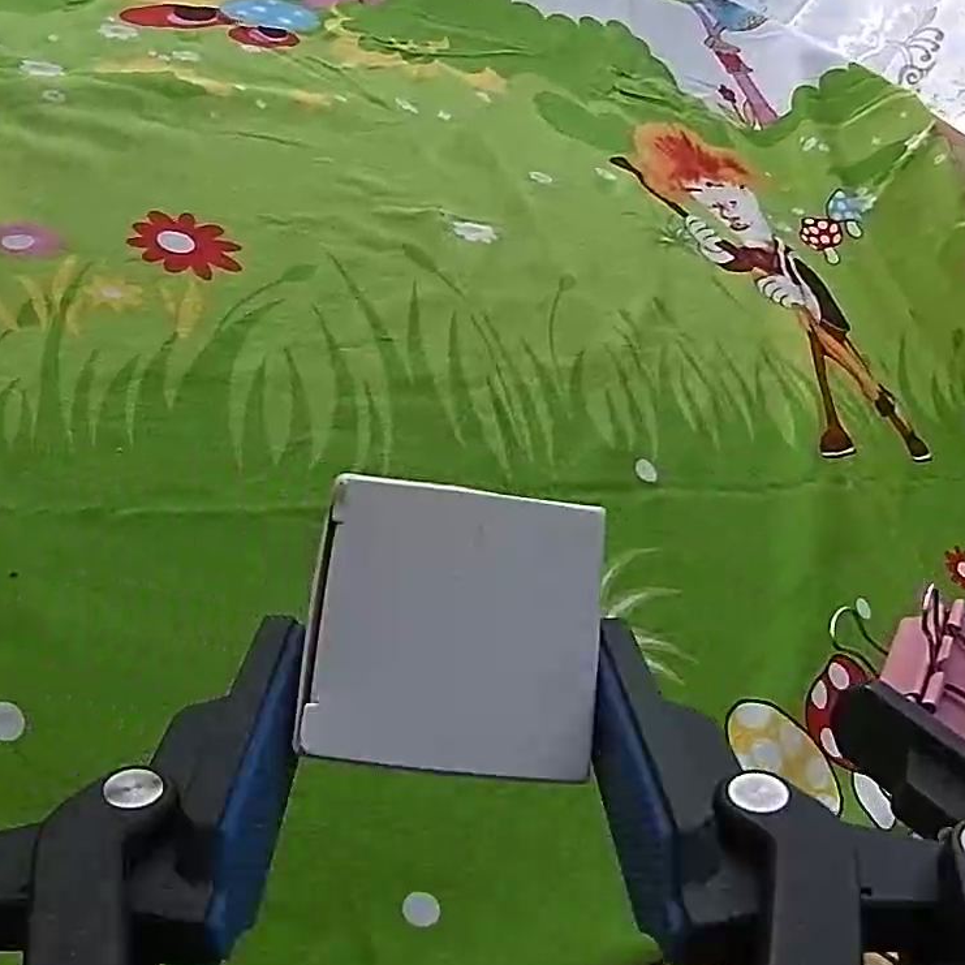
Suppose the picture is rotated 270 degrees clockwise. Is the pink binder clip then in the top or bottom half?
top
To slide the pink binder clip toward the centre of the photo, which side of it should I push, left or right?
right
